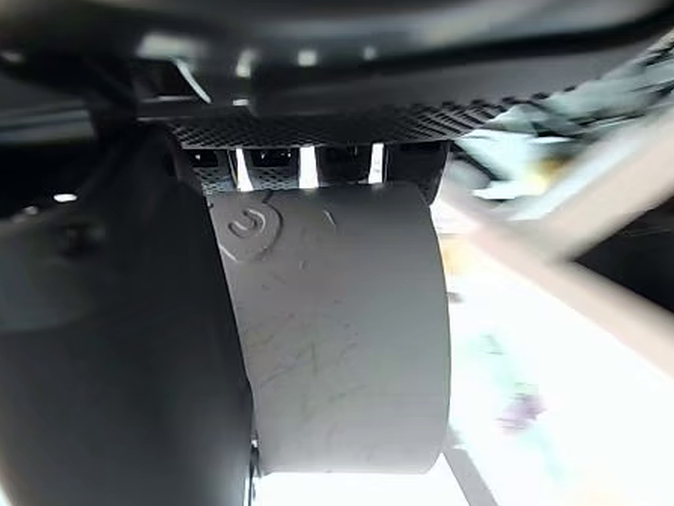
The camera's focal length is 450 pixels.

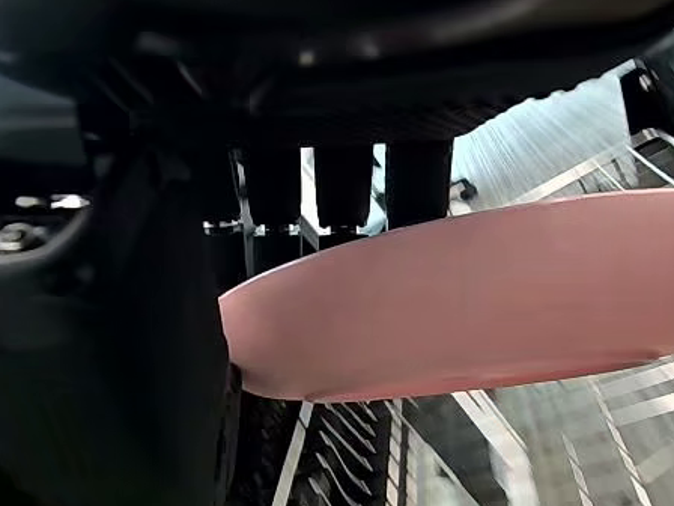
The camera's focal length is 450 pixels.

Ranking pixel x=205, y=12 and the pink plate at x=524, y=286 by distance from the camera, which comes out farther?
the pink plate at x=524, y=286
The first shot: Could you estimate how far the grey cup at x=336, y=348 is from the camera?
~8.7 cm
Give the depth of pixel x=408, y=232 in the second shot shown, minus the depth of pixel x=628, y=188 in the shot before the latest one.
-45.9 cm
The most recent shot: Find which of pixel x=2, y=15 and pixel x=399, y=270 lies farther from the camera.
pixel x=399, y=270
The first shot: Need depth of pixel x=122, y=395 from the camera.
~5.0 cm
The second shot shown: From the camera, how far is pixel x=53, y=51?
~4.5 cm
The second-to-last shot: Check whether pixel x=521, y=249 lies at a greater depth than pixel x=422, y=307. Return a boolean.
true
